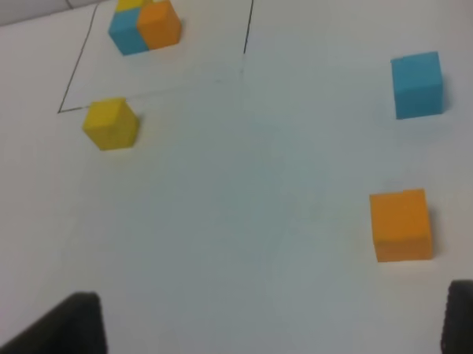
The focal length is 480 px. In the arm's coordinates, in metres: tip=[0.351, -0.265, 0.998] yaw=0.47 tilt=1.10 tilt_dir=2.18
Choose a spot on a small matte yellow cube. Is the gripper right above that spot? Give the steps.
Small matte yellow cube: at (111, 123)
Where the gripper would land: below the image
Offset right in the image ≈ -0.196 m
Offset up in the image ≈ 0.318 m
Image right, in the arm's axes = (cos(yaw), sin(yaw)) = (cos(0.47), sin(0.47)) = (0.892, 0.453)
Image up, in the arm's axes = (-sin(yaw), cos(yaw)) = (-0.453, 0.892)
Move = offset right × image right + offset up × image up = -0.196 × (0.892, 0.453) + 0.318 × (-0.453, 0.892) = (-0.319, 0.195) m
Goal = tip + move = (0.351, -0.265) + (-0.319, 0.195) = (0.032, -0.070) m
Length of the move = √((-0.319)² + 0.195²) = 0.374 m
Lined up (within 0.02 m)? 0.374 ≥ 0.02, so no
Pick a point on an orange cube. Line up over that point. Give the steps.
Orange cube: at (399, 214)
Where the gripper would land: below the image
Offset right in the image ≈ 0.060 m
Offset up in the image ≈ 0.152 m
Image right, in the arm's axes = (cos(yaw), sin(yaw)) = (cos(0.47), sin(0.47)) = (0.892, 0.453)
Image up, in the arm's axes = (-sin(yaw), cos(yaw)) = (-0.453, 0.892)
Move = offset right × image right + offset up × image up = 0.060 × (0.892, 0.453) + 0.152 × (-0.453, 0.892) = (-0.015, 0.163) m
Goal = tip + move = (0.351, -0.265) + (-0.015, 0.163) = (0.336, -0.102) m
Length of the move = √((-0.015)² + 0.163²) = 0.164 m
Lined up before moving (within 0.02 m)? 0.164 ≥ 0.02, so no
